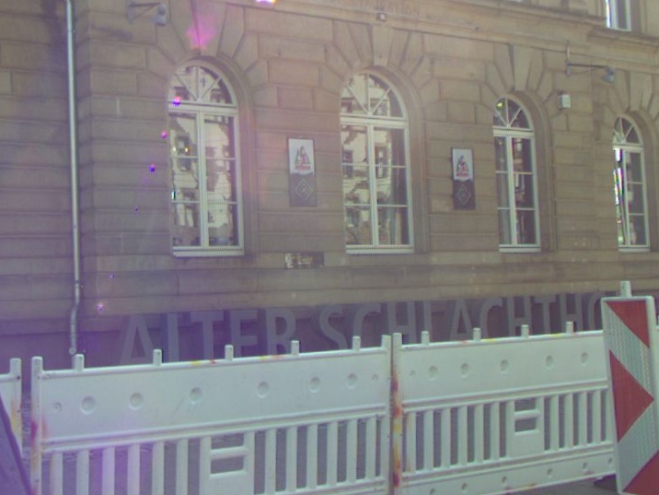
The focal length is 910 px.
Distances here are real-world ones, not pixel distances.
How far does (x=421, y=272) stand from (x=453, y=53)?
11.9ft

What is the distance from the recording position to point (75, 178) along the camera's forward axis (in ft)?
39.1

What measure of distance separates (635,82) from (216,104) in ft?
33.8

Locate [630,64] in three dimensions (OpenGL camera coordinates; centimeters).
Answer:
(584, 356, -2019)

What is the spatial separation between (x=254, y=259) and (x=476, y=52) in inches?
231

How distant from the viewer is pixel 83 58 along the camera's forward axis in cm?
1193

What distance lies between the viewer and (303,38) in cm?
1414

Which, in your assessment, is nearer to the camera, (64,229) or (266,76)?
(64,229)

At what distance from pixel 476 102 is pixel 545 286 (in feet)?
11.0

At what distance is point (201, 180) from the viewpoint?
13183 millimetres

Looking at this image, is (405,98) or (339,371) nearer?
(339,371)

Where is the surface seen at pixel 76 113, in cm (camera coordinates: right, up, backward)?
(-340, 175, -1201)

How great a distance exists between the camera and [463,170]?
16187 millimetres

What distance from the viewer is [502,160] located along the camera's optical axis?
18142mm

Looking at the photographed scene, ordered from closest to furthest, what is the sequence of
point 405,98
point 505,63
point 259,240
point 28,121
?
point 28,121
point 259,240
point 405,98
point 505,63

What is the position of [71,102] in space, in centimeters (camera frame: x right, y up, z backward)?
(-348, 191, -1203)

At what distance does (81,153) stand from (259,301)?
3.32 meters

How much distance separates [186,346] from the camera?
12471mm

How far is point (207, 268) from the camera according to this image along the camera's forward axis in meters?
12.8

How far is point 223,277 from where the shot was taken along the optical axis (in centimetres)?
1296

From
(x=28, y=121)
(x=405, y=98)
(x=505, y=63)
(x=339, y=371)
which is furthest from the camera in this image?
(x=505, y=63)

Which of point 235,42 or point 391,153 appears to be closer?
point 235,42

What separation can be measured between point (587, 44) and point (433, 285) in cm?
595
